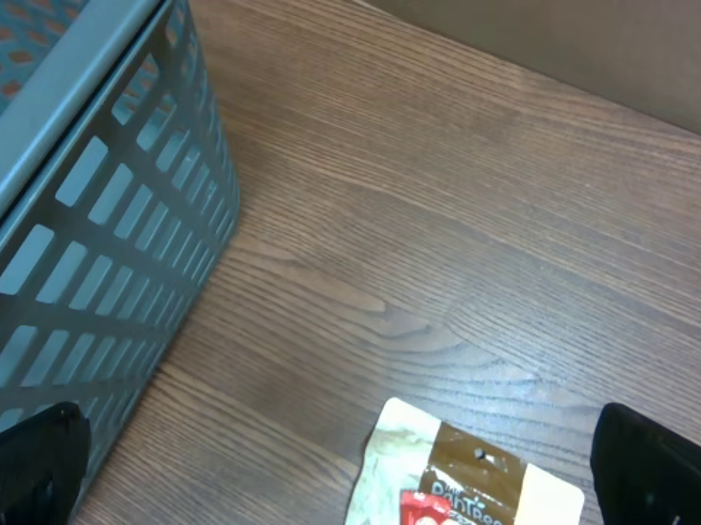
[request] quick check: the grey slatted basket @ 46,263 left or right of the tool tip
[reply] Compared with the jaws, the grey slatted basket is off to the left.
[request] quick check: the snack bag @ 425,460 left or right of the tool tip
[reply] Compared with the jaws, the snack bag @ 425,460 is off to the right.
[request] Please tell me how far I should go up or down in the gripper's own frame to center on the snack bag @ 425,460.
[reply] The up/down move of the end effector in its own frame that lines it up with the snack bag @ 425,460 is 212 millimeters down.
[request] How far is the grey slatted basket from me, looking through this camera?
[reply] The estimated depth of the grey slatted basket from the camera is 173 millimeters.
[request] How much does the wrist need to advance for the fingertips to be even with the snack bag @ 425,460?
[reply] The approach-axis offset between the TCP and the snack bag @ 425,460 is 179 millimeters.
